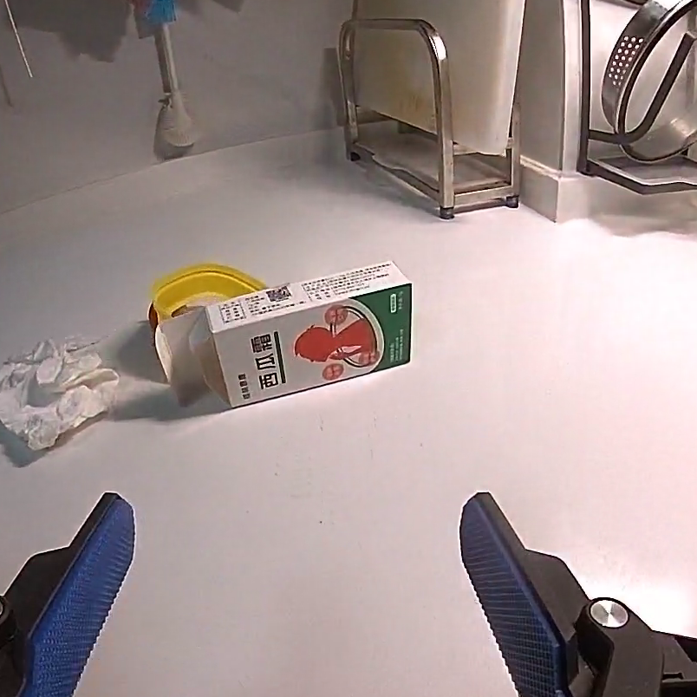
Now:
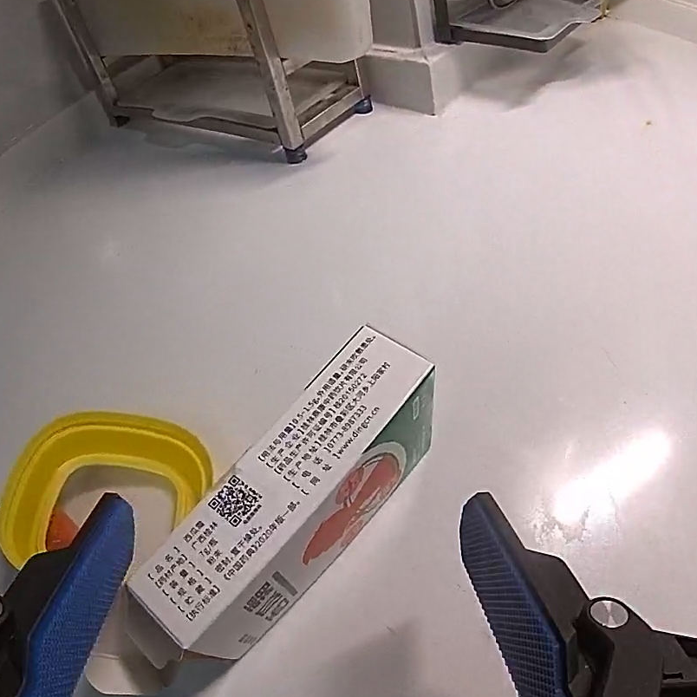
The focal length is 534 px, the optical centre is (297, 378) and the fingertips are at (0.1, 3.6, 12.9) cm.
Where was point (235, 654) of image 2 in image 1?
[233, 397]
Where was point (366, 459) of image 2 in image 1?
[349, 305]
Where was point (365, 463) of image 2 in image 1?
[348, 308]
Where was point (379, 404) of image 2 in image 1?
[371, 284]
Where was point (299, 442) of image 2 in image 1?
[324, 285]
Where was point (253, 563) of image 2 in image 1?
[268, 315]
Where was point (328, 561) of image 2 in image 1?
[314, 379]
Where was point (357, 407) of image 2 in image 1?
[361, 282]
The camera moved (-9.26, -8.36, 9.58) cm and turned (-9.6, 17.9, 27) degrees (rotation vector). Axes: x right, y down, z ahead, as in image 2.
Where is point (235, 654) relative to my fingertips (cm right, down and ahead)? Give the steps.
Same point in image 1: (233, 397)
Lens distortion: too large to triangulate
Depth by eye ≈ 14.1 cm
Right of the camera ≈ -1.8 cm
Down from the camera ≈ 8.1 cm
From the fingertips = (right, down, depth) − fingertips = (-1.8, 8.1, 14.1) − (0.1, 3.6, 12.9) = (-1.9, 4.5, 1.2) cm
Between the fingers? no
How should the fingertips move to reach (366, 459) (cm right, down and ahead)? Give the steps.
Same point in image 1: (349, 305)
Lens distortion: small
Corrected for the turn = (349, 305) rotated by (9.6, -17.9, -27) degrees = (121, 233)
Disparity in x = 121 − 366 = -245 px
Pixels from centre = 121 − 297 = -176 px
Depth = (focal length × move right − pixels from centre × move ahead) / disparity = (534 × (-9.26) − (-176) × 9.58) / (-245) = (-4944.84 − (-1686.08)) / (-245) = -3258.76 / (-245) = 13.3 cm
Right of the camera = (x − centre x) × depth / focal length = (366 − 297) × 13.3 / 534 = 1.7 cm
Down from the camera = (y − centre y) × depth / focal length = (459 − 378) × 13.3 / 534 = 2.0 cm
From the fingertips = (right, down, depth) − fingertips = (1.7, 2.0, 13.3) − (0.1, 3.6, 12.9) = (1.6, -1.6, 0.4) cm
Between the fingers? maybe
